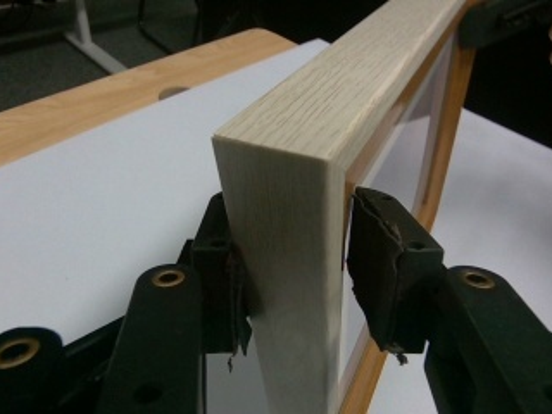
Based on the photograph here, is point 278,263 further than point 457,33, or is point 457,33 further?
point 457,33

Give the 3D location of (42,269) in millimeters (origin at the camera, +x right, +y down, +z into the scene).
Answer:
(-153, 41, 239)

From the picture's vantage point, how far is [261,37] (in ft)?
1.930

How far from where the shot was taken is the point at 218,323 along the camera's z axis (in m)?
0.078

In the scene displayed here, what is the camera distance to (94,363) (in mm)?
62

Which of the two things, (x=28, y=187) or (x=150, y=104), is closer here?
(x=28, y=187)

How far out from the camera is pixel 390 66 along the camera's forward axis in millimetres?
92

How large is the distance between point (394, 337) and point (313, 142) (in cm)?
4.5

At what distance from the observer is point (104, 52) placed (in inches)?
62.54

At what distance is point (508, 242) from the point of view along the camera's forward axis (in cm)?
33.4

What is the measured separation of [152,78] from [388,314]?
45.2 centimetres

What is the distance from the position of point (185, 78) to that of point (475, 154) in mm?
354

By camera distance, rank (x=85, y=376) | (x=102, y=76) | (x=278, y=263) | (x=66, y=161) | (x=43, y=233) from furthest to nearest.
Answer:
1. (x=102, y=76)
2. (x=66, y=161)
3. (x=43, y=233)
4. (x=278, y=263)
5. (x=85, y=376)

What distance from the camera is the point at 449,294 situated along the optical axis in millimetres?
68

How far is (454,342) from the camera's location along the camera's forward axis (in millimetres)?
65

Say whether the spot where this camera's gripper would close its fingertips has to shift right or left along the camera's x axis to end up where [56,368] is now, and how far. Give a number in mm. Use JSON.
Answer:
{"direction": "left", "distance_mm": 39}

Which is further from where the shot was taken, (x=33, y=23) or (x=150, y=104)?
(x=33, y=23)

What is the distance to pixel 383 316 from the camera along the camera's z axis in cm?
8.1

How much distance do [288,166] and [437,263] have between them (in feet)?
0.116

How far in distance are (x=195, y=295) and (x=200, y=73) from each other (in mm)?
465

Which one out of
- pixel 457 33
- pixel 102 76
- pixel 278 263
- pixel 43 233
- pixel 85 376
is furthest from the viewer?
pixel 102 76

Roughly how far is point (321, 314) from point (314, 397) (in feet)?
0.100

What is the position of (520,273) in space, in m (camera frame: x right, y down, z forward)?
(0.200, 0.055, 0.311)

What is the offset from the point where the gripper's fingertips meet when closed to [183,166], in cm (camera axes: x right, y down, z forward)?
(-8.8, -4.3, 21.6)

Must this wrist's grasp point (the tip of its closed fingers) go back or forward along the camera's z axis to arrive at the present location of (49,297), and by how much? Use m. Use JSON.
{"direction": "forward", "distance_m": 0.113}

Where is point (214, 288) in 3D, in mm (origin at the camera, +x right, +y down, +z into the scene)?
(-13, 17, 77)

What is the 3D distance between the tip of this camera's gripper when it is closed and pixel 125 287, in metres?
0.172
